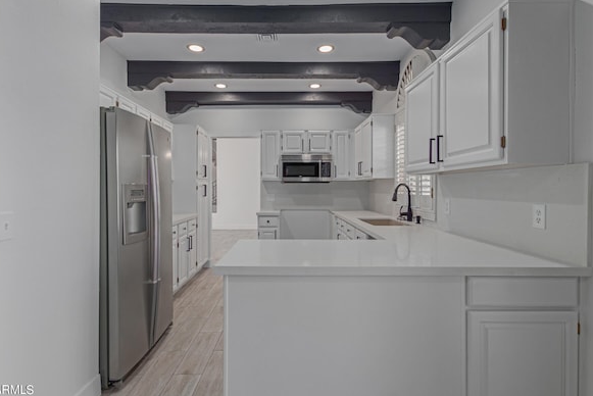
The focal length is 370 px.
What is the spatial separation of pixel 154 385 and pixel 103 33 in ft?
8.49

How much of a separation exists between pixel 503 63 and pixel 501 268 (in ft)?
2.89

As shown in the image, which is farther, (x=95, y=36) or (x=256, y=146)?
(x=256, y=146)

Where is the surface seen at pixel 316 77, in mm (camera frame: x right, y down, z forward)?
(232, -1392, 4188)

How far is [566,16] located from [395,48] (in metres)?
2.23

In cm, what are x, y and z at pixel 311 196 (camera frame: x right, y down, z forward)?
(24, -3, 588)

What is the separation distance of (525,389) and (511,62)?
1.37m

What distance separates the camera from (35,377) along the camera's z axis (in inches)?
63.4

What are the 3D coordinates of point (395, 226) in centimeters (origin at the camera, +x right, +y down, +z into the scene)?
(93, 26, 346)

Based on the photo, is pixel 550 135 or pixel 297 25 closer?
pixel 550 135

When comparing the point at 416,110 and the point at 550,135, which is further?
the point at 416,110

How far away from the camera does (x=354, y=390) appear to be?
1565 mm

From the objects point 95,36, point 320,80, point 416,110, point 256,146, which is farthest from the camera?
point 256,146

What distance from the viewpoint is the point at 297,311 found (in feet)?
5.12

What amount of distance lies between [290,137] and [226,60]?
1.77m

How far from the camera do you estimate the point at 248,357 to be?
5.09ft

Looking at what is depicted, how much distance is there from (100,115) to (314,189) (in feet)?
13.1

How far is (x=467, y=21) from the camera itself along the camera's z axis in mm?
2498

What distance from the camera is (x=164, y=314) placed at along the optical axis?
293cm

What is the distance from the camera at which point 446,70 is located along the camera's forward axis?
213 cm

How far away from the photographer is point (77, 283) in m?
1.93

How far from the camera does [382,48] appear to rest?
12.0ft

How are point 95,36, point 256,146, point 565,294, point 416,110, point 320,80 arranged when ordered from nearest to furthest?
point 565,294 → point 95,36 → point 416,110 → point 320,80 → point 256,146
